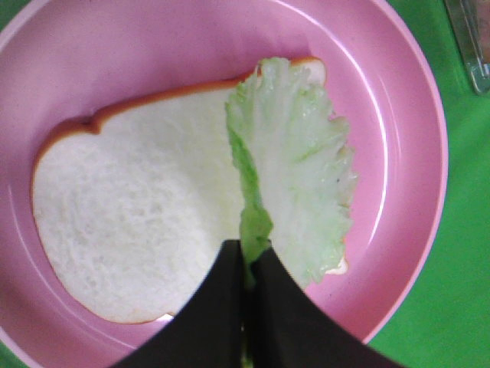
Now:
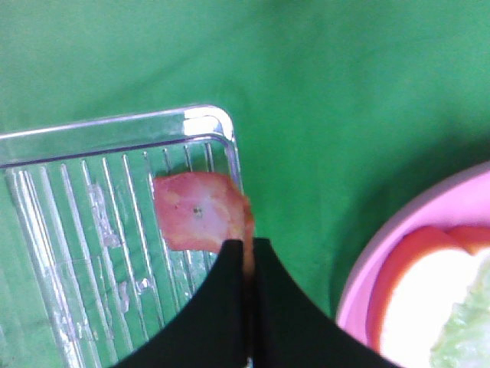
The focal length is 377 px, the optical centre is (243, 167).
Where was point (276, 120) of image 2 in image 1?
out of view
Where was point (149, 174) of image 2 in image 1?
out of view
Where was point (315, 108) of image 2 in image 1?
out of view
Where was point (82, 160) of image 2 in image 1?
out of view
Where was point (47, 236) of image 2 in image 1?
out of view
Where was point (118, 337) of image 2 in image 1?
out of view
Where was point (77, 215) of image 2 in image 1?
out of view
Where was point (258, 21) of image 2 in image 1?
out of view
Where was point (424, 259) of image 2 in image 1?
[45, 159]
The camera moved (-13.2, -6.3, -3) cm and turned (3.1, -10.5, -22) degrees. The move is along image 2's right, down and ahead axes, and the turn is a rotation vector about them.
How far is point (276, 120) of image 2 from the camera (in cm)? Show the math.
Match in image 1: out of view, so can't triangulate
Depth by eye: about 19.4 cm
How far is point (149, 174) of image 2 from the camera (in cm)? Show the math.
Match in image 1: out of view, so can't triangulate
Depth by eye: about 20.2 cm
